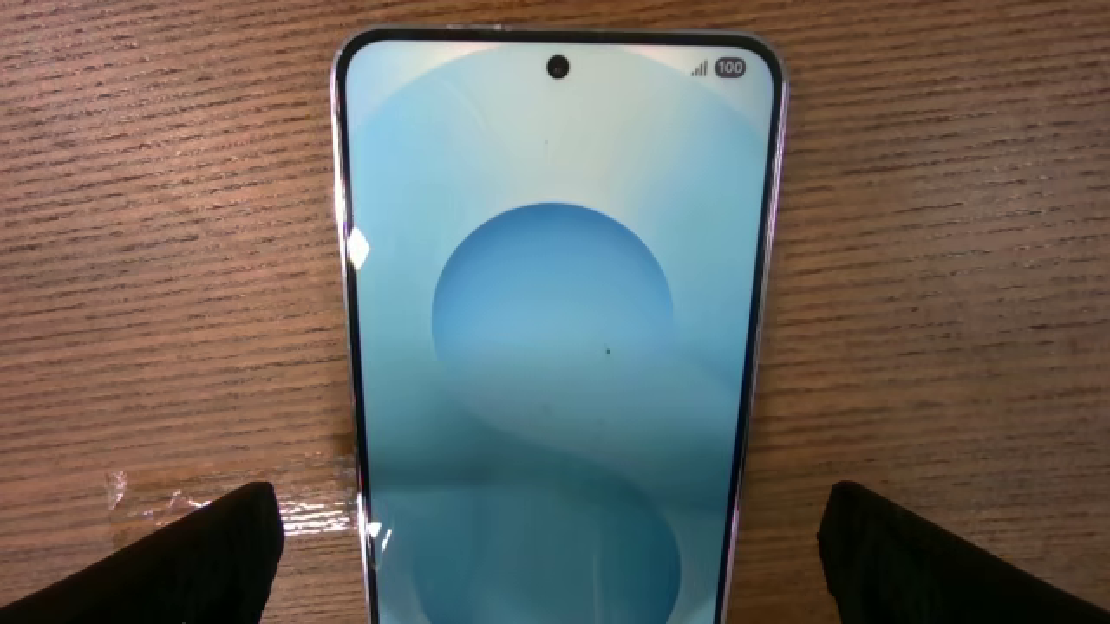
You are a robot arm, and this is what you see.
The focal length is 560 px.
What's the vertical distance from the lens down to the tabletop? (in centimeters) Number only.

10

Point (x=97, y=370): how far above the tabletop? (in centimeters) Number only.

0

